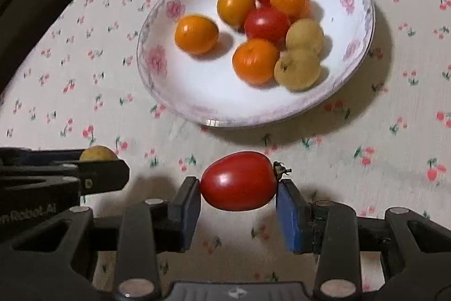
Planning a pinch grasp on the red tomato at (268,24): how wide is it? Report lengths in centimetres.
3.4 centimetres.

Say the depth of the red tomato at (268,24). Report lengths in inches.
9.7 inches.

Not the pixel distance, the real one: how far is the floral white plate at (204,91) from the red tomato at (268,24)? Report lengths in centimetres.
7.0 centimetres.

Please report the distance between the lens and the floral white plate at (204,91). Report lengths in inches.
10.3 inches.

